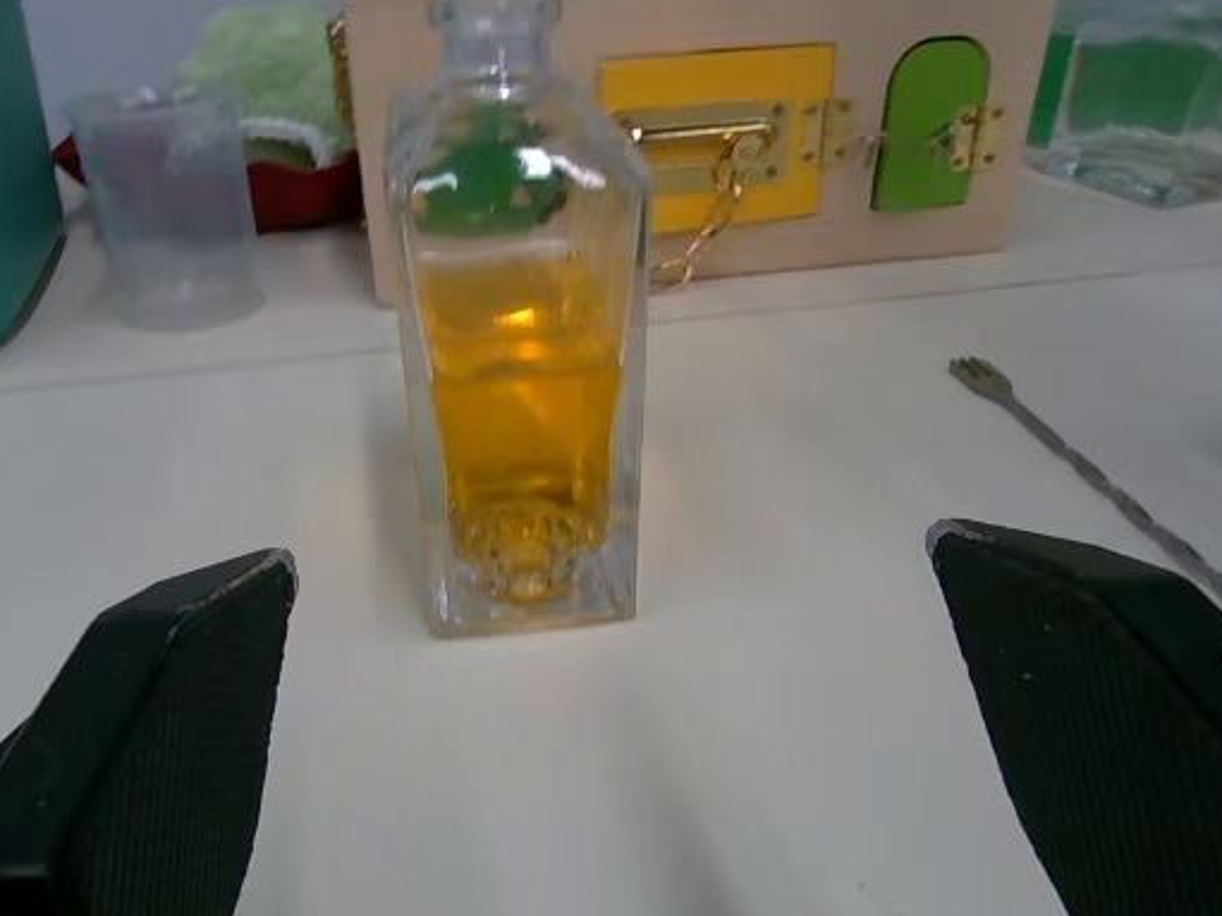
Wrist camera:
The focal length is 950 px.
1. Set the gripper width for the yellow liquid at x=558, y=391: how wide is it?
0.038 m
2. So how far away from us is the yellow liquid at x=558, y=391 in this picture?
0.202 m
